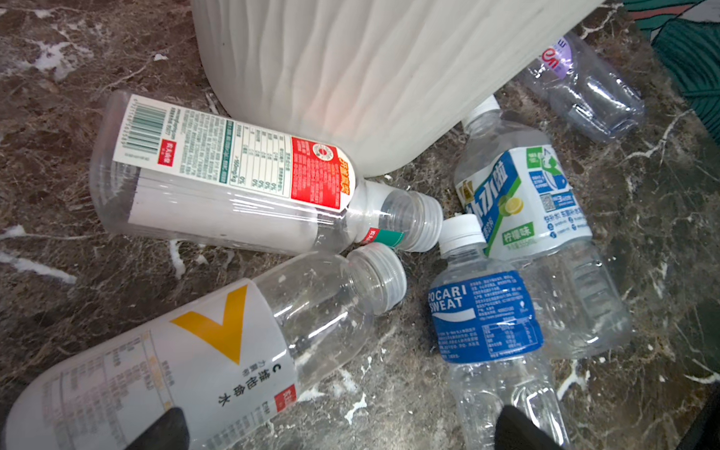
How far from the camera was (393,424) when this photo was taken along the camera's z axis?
219 mm

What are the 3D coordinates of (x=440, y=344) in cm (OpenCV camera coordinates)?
(5.3, 7.6, 22.4)

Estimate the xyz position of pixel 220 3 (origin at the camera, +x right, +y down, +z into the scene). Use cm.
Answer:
(-6.9, -10.1, 16.0)

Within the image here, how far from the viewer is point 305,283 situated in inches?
6.71

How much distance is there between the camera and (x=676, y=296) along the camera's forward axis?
0.37m

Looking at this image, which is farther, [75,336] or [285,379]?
[75,336]

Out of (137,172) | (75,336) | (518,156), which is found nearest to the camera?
(137,172)

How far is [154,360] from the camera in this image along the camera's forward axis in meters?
0.13

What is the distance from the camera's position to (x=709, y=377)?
1.135ft

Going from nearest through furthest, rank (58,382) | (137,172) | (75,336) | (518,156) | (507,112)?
(58,382) → (137,172) → (75,336) → (518,156) → (507,112)

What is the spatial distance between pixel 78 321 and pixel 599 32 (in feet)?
2.11

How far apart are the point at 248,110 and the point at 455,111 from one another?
12.9cm

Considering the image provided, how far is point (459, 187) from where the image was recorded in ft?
0.95

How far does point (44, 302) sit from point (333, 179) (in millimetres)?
172

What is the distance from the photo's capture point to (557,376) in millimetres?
280

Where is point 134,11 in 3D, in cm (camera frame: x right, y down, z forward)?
(-16.9, -14.9, 23.9)

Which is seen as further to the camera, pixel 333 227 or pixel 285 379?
pixel 333 227

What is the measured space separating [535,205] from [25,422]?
0.28 meters

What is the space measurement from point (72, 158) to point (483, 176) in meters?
0.28

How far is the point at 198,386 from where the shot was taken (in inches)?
5.02

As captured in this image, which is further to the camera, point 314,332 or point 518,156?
point 518,156

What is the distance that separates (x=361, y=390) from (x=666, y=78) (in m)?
0.60

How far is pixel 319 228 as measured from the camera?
0.18 meters
